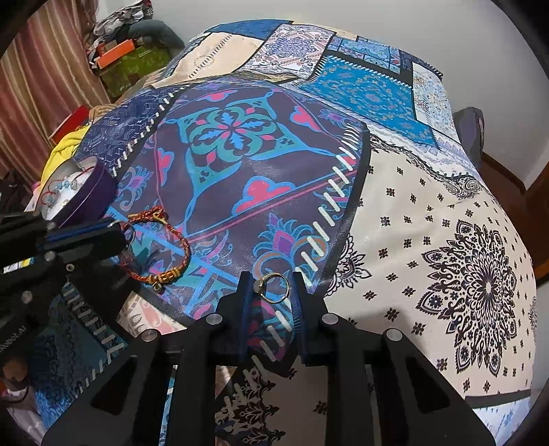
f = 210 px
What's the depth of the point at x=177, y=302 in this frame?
~4.6 inches.
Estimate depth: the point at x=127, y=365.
~1.9 inches.
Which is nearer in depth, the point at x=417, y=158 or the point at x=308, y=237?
The point at x=308, y=237.
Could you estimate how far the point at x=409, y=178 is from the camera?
~5.0 inches.
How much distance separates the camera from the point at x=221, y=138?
~5.9 inches.
